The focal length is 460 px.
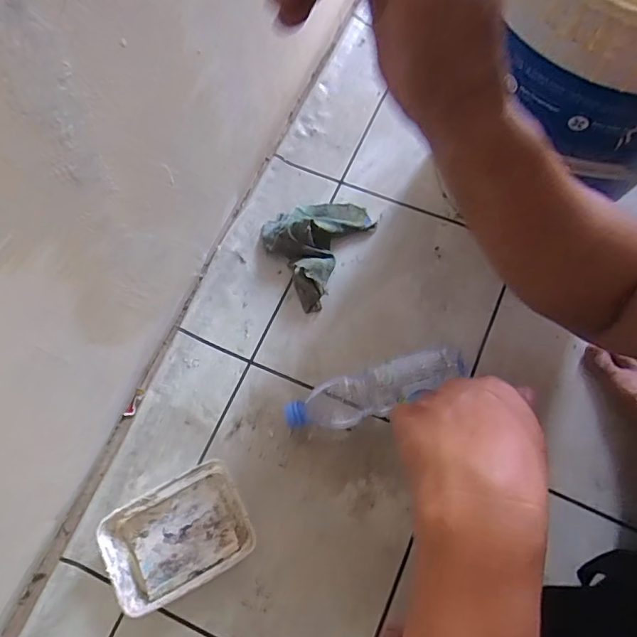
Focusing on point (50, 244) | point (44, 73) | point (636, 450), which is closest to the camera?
point (44, 73)

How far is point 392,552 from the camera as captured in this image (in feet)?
1.898

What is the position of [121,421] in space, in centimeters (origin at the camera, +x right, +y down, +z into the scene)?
(-26.9, 14.1, 63.1)

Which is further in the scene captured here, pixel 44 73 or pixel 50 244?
pixel 50 244

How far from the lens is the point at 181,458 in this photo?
24.30 inches

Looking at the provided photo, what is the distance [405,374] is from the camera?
0.587 metres

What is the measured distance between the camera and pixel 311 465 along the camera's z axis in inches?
24.16

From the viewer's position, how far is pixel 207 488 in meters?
0.606

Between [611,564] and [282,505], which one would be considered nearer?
[611,564]

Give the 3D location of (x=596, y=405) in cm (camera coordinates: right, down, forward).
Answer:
(36.6, 11.4, 60.7)

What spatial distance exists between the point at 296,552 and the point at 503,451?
0.434 metres

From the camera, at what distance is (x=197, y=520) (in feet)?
1.923

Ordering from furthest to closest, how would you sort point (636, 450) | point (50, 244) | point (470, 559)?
point (636, 450) > point (50, 244) > point (470, 559)

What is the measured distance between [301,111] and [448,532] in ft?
2.367

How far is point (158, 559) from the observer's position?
569 millimetres

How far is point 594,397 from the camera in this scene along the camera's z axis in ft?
1.995

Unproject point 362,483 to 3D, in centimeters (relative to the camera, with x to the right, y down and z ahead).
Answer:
(5.8, 21.6, 60.5)

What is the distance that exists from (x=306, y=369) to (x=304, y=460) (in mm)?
123

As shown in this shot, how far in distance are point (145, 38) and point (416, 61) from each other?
0.310 m

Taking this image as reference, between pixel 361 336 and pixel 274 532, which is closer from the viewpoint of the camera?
pixel 274 532

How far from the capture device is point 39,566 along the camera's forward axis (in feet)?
1.885

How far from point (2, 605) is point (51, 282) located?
43.1 cm

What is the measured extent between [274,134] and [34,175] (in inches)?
18.52
